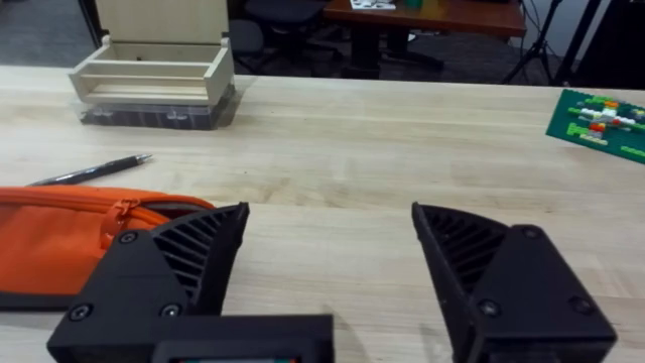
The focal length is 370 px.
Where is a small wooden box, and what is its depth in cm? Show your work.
Location: (159, 64)
Edge pixels: (94, 52), (231, 52)
Size in pixels = 231 - 94 = 137 px
Real size ~ 19.0 cm
Depth = focal length * real size / size in pixels = 370 * 19.0 / 137 = 51.3 cm
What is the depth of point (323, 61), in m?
2.774
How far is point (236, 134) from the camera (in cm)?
50.4
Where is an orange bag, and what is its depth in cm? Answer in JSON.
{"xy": [63, 221], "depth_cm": 27.5}
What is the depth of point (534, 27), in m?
2.660
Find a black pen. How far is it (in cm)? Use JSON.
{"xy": [126, 162], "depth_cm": 44.3}
